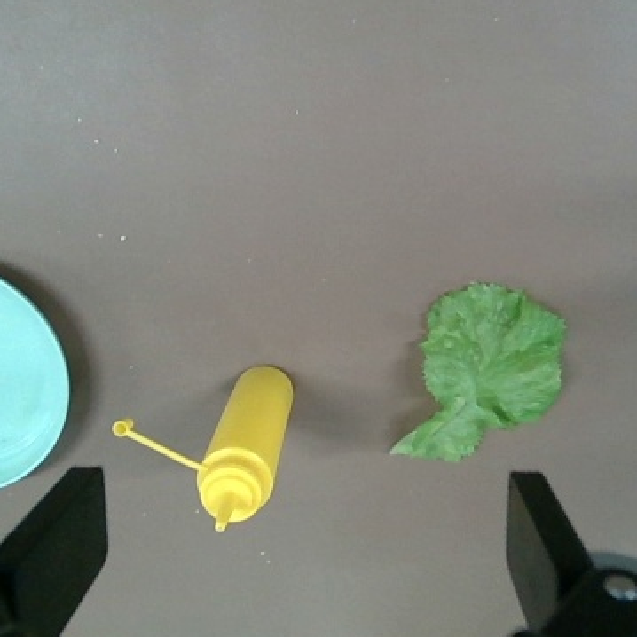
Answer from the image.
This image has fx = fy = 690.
If the yellow bottle located at (242, 456) is the target, is a rightward correction in the camera view the wrong move?
Answer: yes
Which direction, right or left, in the image should the green lettuce leaf located at (490, 348) be carried to place it onto the yellow bottle located at (242, 456)?
Answer: left
Fill the blank with left or right so the sentence is correct for the camera view: 'The gripper is not to the ___ of the green lettuce leaf located at (490, 348).'
Answer: right
